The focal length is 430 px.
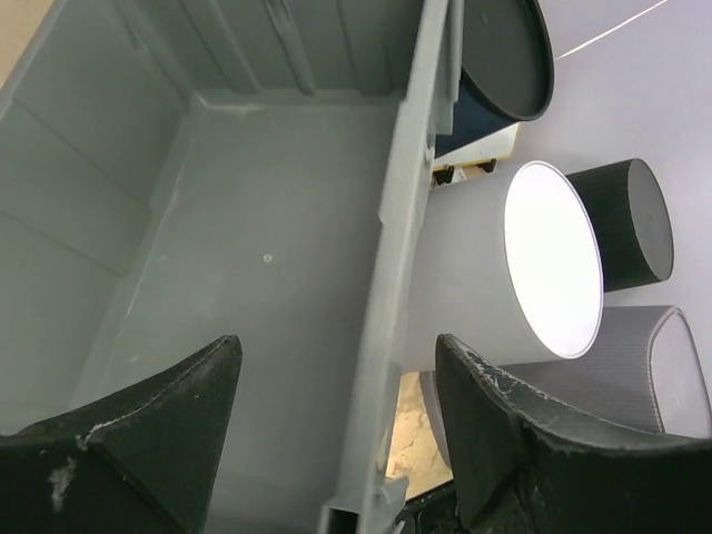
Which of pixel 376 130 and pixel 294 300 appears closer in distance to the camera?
pixel 294 300

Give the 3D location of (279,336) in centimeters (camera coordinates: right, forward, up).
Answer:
(-4.7, 25.1, -3.8)

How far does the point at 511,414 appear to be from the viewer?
0.078 m

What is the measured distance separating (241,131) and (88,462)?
0.284 meters

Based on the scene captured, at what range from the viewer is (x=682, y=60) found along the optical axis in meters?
0.708

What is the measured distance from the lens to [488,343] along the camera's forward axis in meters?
0.403

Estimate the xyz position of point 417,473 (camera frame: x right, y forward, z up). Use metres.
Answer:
(0.081, 0.621, -0.292)

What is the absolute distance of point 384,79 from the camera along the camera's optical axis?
278 millimetres

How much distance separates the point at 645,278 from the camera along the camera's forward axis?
0.600 metres

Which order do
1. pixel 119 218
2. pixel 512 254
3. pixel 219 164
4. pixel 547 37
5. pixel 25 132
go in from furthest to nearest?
pixel 547 37
pixel 512 254
pixel 219 164
pixel 119 218
pixel 25 132

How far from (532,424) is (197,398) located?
3.03 inches

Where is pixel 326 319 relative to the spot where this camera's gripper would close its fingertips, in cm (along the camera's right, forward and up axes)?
(-1.2, 10.0, -0.3)

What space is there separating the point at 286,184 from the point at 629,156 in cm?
72.2

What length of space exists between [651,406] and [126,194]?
52.3 centimetres

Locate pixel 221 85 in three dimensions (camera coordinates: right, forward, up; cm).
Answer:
(-10.1, 31.2, 13.5)

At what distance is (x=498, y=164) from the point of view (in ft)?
2.963

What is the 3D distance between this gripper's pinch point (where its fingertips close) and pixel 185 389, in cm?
5.9

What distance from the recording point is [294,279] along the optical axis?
26.2cm

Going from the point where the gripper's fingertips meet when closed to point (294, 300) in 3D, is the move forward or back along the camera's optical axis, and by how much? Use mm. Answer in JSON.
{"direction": "forward", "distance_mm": 109}

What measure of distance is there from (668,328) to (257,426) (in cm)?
50.6

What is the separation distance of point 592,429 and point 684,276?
0.794 meters

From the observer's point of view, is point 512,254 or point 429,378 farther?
point 429,378

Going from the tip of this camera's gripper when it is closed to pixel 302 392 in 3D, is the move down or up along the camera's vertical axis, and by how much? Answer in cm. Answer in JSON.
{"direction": "down", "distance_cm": 4.2}

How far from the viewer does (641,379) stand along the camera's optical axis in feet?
1.492

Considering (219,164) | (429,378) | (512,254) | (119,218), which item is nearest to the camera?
(119,218)

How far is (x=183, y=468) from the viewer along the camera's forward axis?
97 mm
